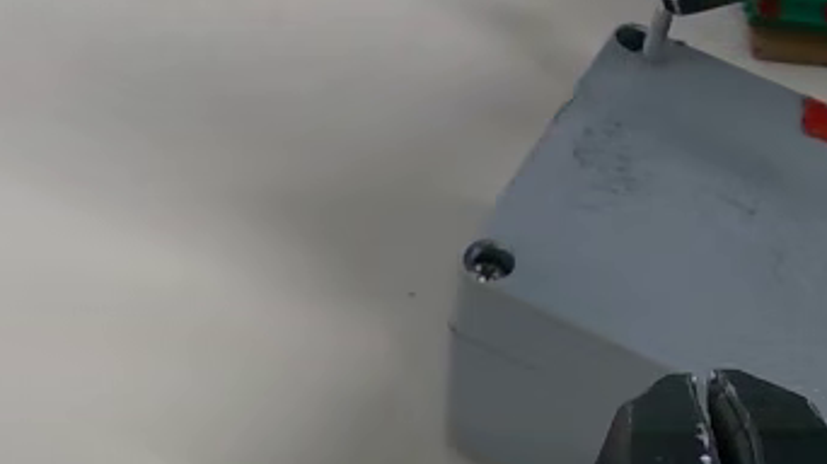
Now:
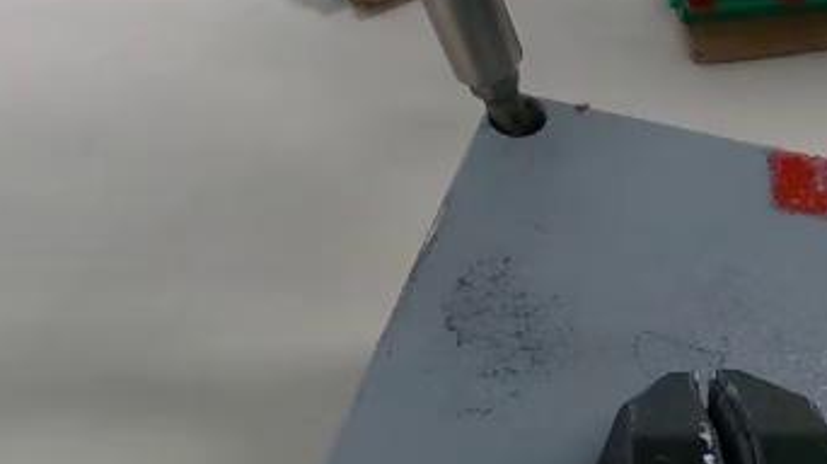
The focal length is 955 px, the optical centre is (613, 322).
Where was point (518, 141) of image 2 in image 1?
[633, 54]
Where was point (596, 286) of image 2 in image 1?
[675, 153]
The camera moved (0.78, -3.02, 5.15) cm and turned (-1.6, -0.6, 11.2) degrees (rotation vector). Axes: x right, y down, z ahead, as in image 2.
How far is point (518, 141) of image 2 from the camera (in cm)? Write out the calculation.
In image 1: (633, 54)
Lens distortion: small
Corrected for the turn = (633, 54) rotated by (1.6, 0.6, -11.2) degrees = (588, 25)
Shift in y = 25 - 141 = -116 px
Pixels from centre = 25 - 322 = -297 px
Depth = (focal length * move down - pixels from centre * move ahead) / shift = (955 * (-3.02) - (-297) * 5.15) / (-116) = (-2884.1 - (-1529.55)) / (-116) = -1354.55 / (-116) = 11.7 cm
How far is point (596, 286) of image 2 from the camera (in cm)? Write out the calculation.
In image 1: (675, 153)
Lens distortion: small
Corrected for the turn = (675, 153) rotated by (1.6, 0.6, -11.2) degrees = (649, 116)
Shift in y = 116 - 286 = -170 px
Pixels from centre = 116 - 322 = -206 px
Depth = (focal length * move down - pixels from centre * move ahead) / shift = (955 * (-3.02) - (-206) * 5.15) / (-170) = (-2884.1 - (-1060.9)) / (-170) = -1823.2 / (-170) = 10.7 cm
